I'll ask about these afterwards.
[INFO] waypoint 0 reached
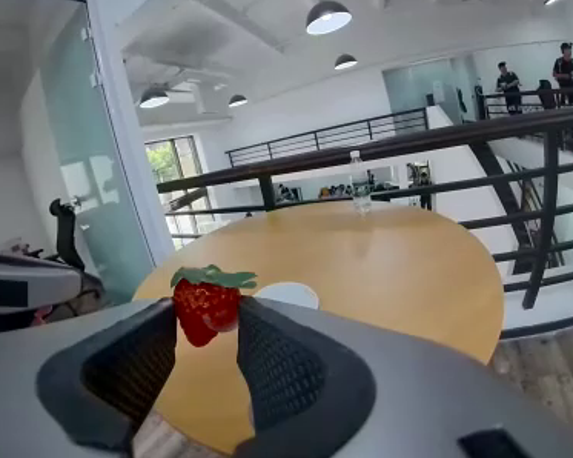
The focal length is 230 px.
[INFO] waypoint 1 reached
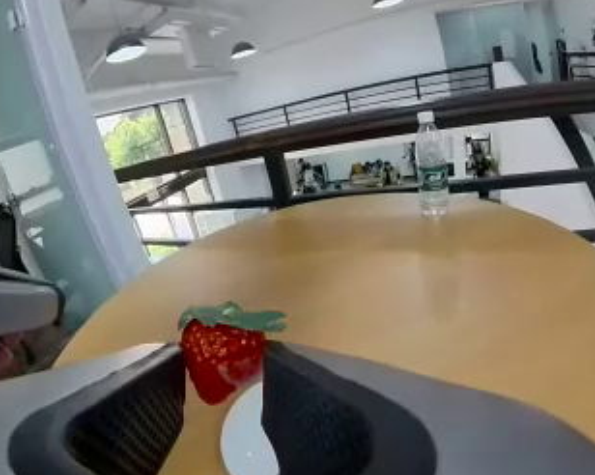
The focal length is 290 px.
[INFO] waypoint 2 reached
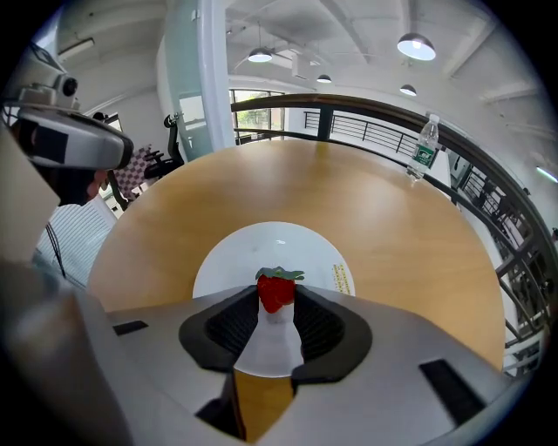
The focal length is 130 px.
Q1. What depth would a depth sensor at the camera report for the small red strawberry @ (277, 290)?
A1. 10.0 centimetres.

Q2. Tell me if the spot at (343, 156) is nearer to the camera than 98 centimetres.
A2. Yep.

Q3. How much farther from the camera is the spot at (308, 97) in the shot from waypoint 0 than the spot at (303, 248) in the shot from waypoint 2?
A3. 569.6 centimetres.

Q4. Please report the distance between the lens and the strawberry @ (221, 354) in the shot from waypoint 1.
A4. 10.6 centimetres.

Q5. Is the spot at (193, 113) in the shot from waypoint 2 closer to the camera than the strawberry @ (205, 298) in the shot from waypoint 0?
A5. Nope.

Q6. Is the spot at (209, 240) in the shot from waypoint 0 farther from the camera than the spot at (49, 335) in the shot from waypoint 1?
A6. Nope.

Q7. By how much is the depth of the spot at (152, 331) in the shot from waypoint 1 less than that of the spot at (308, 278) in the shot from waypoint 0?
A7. 12.4 centimetres.

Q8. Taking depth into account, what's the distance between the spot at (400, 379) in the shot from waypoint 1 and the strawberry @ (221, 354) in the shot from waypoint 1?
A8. 6.3 centimetres.

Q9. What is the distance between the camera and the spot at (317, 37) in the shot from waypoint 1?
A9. 526.7 centimetres.

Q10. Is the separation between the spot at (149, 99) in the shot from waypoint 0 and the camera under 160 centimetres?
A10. Nope.

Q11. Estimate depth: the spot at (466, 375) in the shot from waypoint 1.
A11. 31.7 centimetres.

